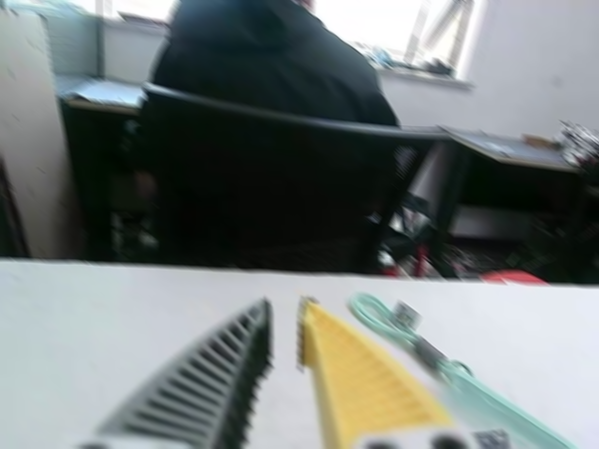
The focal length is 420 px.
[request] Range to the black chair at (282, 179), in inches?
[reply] approximately 29.2 inches
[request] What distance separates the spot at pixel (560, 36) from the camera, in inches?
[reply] approximately 94.7 inches
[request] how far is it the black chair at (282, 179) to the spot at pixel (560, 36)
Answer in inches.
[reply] approximately 97.0 inches
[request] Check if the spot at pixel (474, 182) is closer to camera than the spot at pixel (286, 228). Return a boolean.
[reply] false
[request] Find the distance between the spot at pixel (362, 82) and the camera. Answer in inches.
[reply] approximately 34.1 inches
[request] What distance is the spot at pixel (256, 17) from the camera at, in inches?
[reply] approximately 30.6 inches
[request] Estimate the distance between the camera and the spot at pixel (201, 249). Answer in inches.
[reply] approximately 33.5 inches
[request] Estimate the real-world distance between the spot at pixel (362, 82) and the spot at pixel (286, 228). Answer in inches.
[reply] approximately 13.4 inches
